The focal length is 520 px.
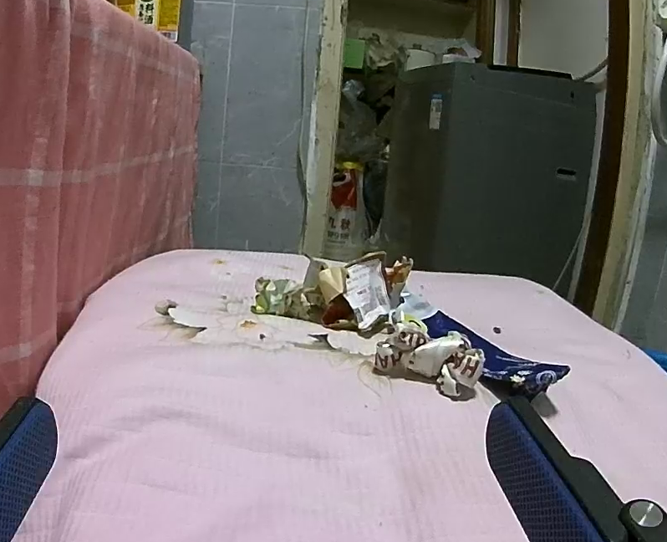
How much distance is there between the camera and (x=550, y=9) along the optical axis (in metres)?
1.587

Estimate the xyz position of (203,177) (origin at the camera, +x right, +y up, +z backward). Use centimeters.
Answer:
(-23.0, 16.7, -88.4)

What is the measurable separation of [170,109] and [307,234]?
415 mm

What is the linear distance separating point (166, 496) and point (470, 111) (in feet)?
4.108

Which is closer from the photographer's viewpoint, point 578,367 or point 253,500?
point 253,500

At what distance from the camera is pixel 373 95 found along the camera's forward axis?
1.790 metres

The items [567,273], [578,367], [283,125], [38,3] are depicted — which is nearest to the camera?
[38,3]

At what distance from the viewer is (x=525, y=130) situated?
4.251 ft

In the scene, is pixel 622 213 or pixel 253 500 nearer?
pixel 253 500

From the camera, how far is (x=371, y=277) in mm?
391

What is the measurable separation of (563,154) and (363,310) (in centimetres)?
121.6

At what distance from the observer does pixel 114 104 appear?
386 mm

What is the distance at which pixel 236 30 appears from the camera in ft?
2.680

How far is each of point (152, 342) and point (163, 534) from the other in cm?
15.8

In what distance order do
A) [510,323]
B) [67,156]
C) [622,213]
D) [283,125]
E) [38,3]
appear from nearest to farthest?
[38,3], [67,156], [510,323], [283,125], [622,213]

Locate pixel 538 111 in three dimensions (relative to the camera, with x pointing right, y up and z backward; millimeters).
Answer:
(576, 428, -1289)

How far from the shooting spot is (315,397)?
0.896ft

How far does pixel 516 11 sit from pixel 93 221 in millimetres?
2039

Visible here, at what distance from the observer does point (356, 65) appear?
6.234 feet

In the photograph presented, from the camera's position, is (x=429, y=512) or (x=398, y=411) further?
(x=398, y=411)

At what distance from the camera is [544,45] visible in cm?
166.6

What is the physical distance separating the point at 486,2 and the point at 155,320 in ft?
7.059

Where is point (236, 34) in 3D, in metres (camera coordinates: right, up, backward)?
(-0.162, 0.414, -0.819)
